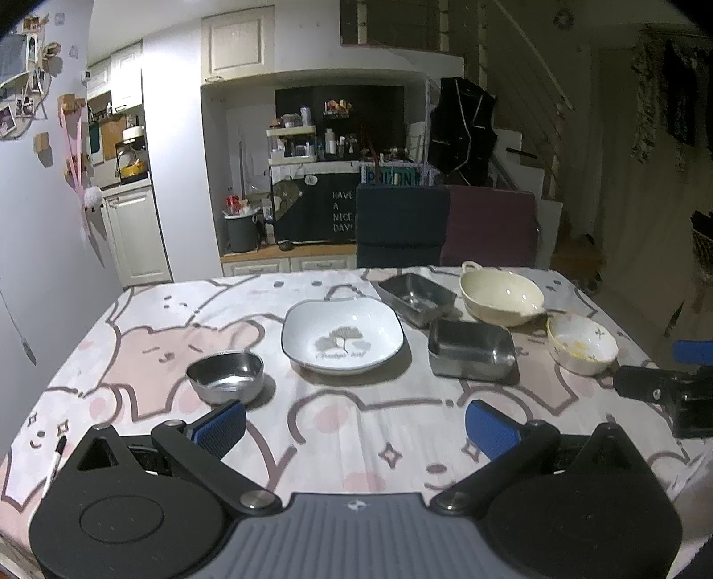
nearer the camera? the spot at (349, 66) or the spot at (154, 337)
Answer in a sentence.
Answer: For the spot at (349, 66) versus the spot at (154, 337), closer to the camera is the spot at (154, 337).
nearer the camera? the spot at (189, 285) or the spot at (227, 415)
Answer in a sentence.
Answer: For the spot at (189, 285) versus the spot at (227, 415), closer to the camera is the spot at (227, 415).
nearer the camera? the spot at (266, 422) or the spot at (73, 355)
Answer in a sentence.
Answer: For the spot at (266, 422) versus the spot at (73, 355), closer to the camera is the spot at (266, 422).
